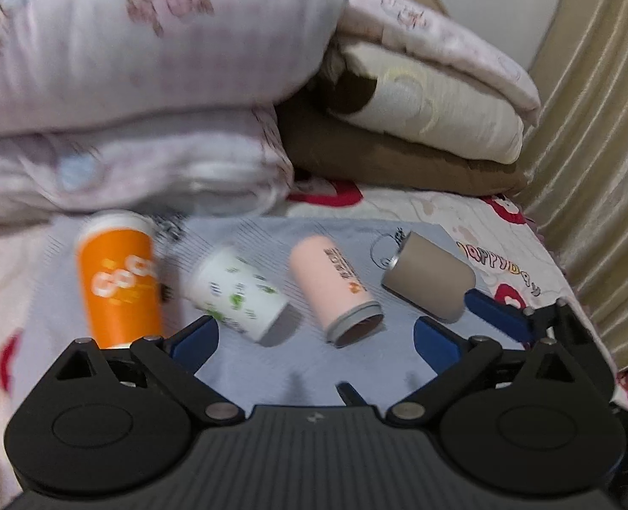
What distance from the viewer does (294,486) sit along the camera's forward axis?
0.138ft

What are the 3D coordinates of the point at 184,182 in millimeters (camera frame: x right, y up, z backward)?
(-147, 81, -331)

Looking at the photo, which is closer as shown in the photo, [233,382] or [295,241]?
[233,382]

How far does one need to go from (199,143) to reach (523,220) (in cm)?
78.5

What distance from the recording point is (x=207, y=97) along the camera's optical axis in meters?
0.290

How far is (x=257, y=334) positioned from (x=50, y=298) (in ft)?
0.737

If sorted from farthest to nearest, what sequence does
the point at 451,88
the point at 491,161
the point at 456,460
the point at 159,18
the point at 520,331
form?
the point at 491,161, the point at 451,88, the point at 159,18, the point at 520,331, the point at 456,460

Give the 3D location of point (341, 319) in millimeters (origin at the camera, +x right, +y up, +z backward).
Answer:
(25, -58, -281)

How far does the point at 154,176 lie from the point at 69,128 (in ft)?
0.405

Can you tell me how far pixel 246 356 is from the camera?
28.0 centimetres

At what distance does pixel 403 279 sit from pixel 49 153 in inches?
17.58

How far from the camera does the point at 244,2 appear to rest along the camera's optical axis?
0.216 meters

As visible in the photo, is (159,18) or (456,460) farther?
(159,18)

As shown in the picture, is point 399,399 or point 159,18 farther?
point 399,399

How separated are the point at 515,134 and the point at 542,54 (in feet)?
2.482

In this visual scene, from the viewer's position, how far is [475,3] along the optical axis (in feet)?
2.289

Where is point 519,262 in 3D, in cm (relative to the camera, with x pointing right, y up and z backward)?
(44.1, -2.0, -57.8)

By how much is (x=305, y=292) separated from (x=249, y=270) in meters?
0.068

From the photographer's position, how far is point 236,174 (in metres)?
0.343

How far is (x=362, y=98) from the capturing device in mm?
426

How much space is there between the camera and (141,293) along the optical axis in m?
0.227

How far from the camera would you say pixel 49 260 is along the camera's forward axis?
267mm

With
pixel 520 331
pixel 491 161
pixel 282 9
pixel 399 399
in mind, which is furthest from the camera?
pixel 491 161
